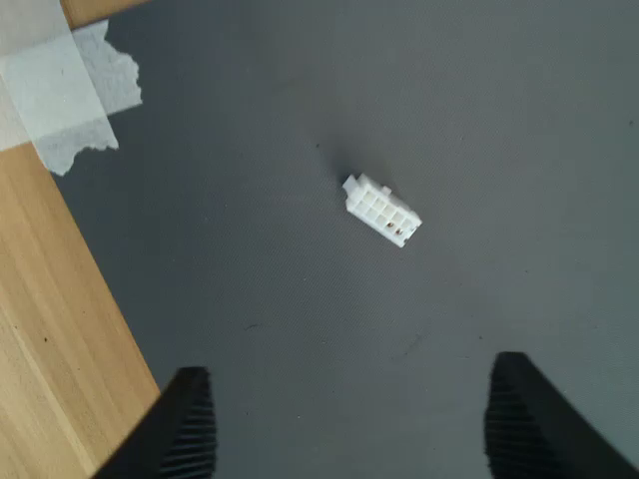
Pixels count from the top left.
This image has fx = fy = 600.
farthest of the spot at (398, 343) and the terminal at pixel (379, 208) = The spot at (398, 343).
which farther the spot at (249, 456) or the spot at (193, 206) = The spot at (249, 456).
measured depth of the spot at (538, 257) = 10 inches.
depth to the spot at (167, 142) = 9 inches.
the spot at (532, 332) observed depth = 10 inches.
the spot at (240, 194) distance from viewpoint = 9 inches.
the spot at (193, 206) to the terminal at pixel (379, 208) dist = 3 inches.
